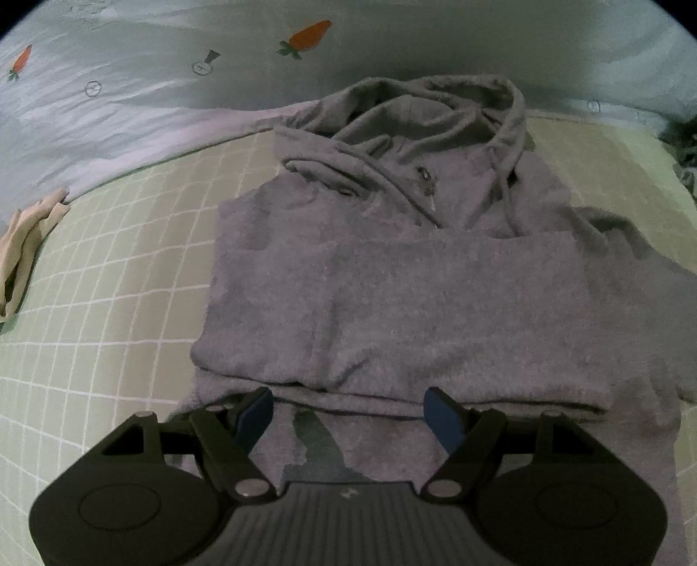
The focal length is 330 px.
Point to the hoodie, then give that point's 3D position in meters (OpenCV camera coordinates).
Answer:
(392, 270), at (0.031, -0.032, 0.223)

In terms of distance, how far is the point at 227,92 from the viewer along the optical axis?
1.093 feet

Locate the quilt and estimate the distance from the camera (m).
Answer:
(131, 87), 0.292 m

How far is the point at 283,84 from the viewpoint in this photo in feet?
1.07

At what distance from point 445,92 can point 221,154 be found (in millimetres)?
280

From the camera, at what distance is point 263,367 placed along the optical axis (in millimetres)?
193

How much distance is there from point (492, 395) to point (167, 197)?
36.5 centimetres

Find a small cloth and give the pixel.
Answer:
(26,248)

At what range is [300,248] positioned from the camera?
24.0 cm

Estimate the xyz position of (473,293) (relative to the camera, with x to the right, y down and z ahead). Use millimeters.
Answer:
(84, -15, 206)

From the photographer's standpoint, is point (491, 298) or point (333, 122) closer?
point (491, 298)

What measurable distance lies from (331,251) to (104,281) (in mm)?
240

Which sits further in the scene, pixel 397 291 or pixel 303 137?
pixel 303 137

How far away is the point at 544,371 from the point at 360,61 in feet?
1.23

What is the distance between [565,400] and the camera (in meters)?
0.15

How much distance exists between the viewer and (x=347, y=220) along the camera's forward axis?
248mm

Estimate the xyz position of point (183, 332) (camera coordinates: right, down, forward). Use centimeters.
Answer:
(-12.6, 1.3, 22.6)

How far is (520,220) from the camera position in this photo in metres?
0.22

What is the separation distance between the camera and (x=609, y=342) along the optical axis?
17.0 cm

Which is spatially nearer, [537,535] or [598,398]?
[537,535]

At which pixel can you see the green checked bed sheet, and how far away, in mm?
(109, 283), 262 mm
